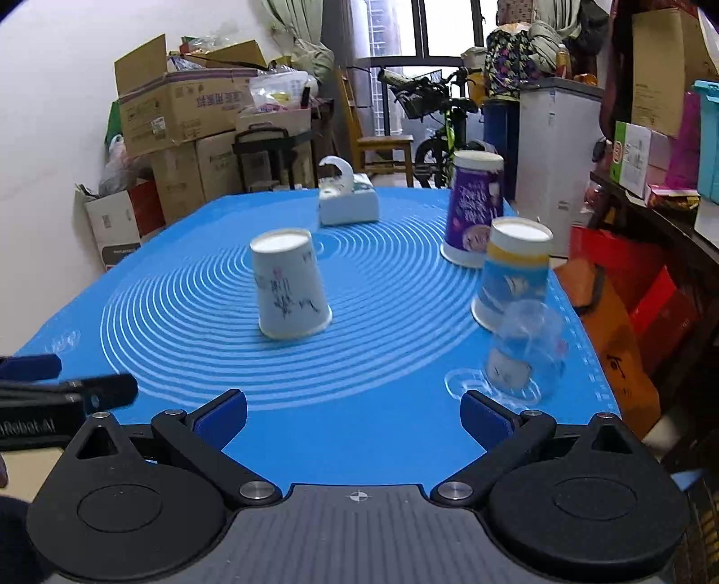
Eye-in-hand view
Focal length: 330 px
What distance separates the point at <463, 384> from the camera? Measure in centimeters. Spell it out.
Answer: Twenty-two centimetres.
Does the camera see the point at <517, 120> from a shorter distance than the point at <286, 381>? Answer yes or no.
Answer: No.
The point at <637, 322> is how far from the camera? Measure in centimeters. Spell it out.
Answer: Sixty-one centimetres.
